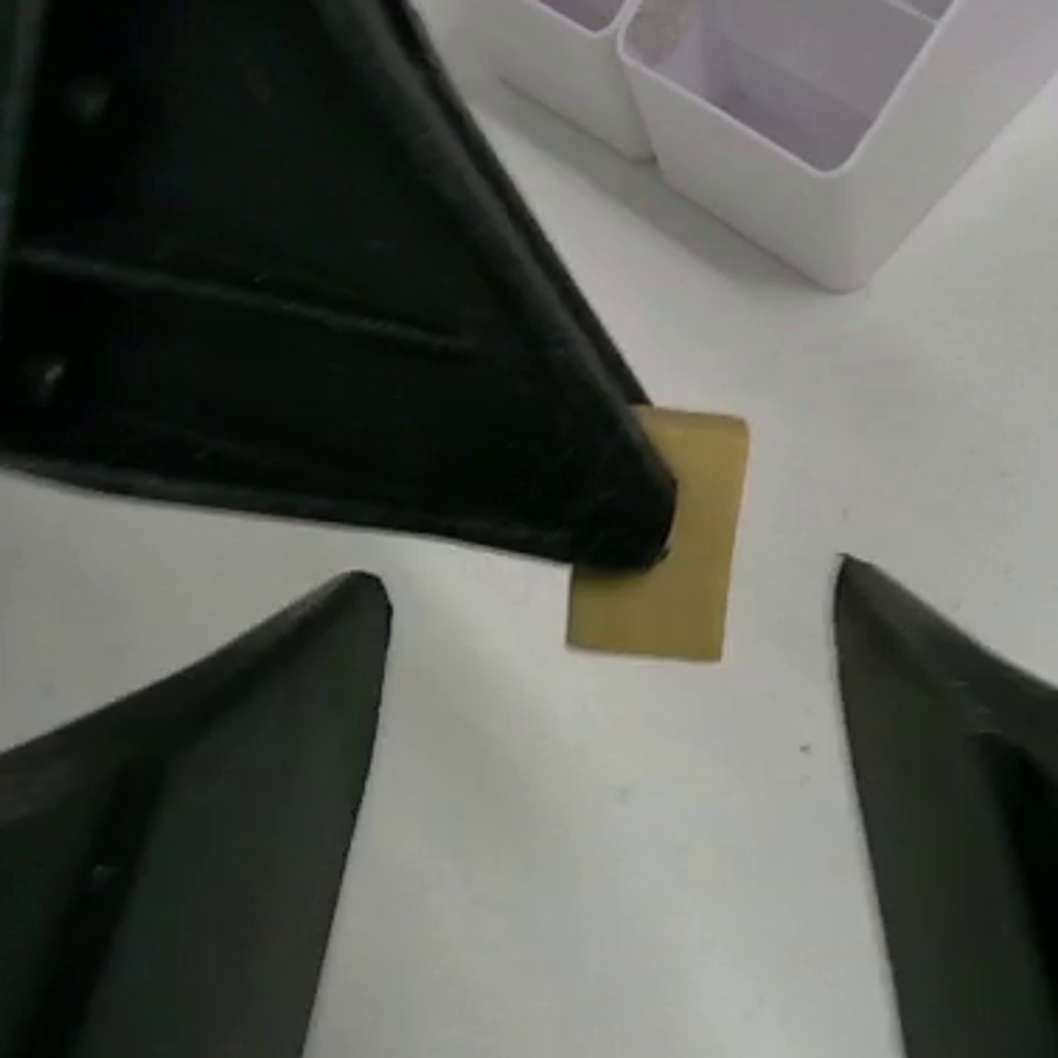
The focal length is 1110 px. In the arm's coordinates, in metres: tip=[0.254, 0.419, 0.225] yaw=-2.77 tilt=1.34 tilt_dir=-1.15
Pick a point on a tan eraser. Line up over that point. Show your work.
Tan eraser: at (672, 610)
Where the gripper would land: (609, 594)
Error right in the image ~ 0.008 m
Error up in the image ~ -0.001 m
Image right, in the arm's axes = (cos(yaw), sin(yaw)) = (cos(-2.77), sin(-2.77)) = (-0.932, -0.363)
Image up, in the arm's axes = (-sin(yaw), cos(yaw)) = (0.363, -0.932)
Move = error right * image right + error up * image up = 0.008 * (-0.932, -0.363) + (-0.001) * (0.363, -0.932) = (-0.008, -0.002) m
Goal = tip + move = (0.254, 0.419) + (-0.008, -0.002) = (0.246, 0.417) m
Length of the move = sqrt((-0.008)**2 + (-0.002)**2) = 0.008 m
Lined up before the move (within 0.02 m)? 0.008 < 0.02, so yes
